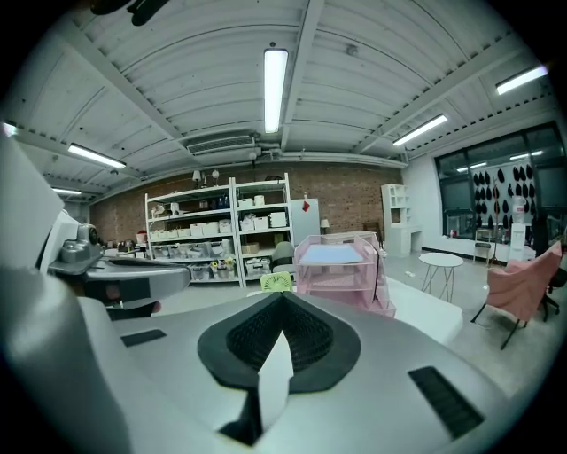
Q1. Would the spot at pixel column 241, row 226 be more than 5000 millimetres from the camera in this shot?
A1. No

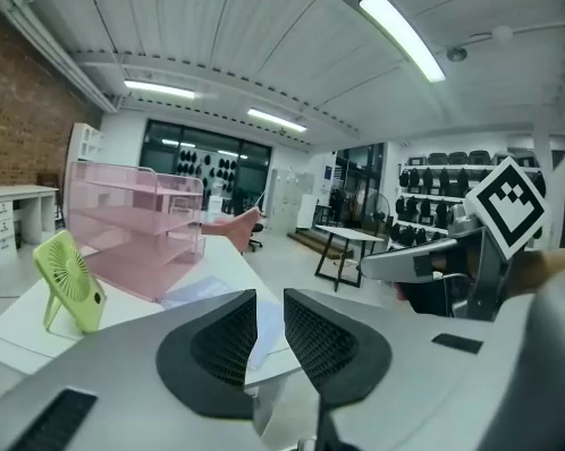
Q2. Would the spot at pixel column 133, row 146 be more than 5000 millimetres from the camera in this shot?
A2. No

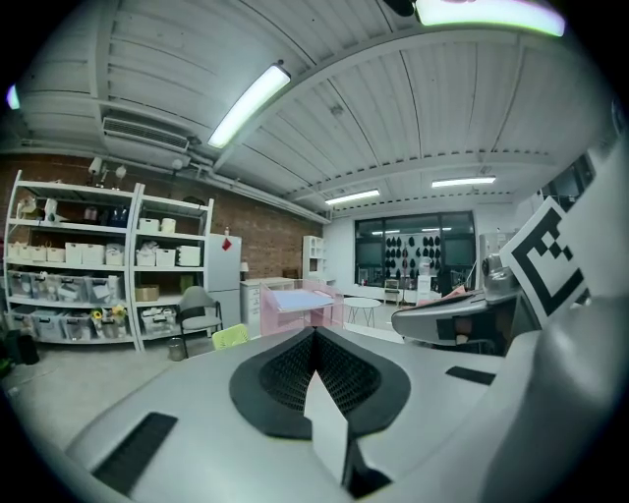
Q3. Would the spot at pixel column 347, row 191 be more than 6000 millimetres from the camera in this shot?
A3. No

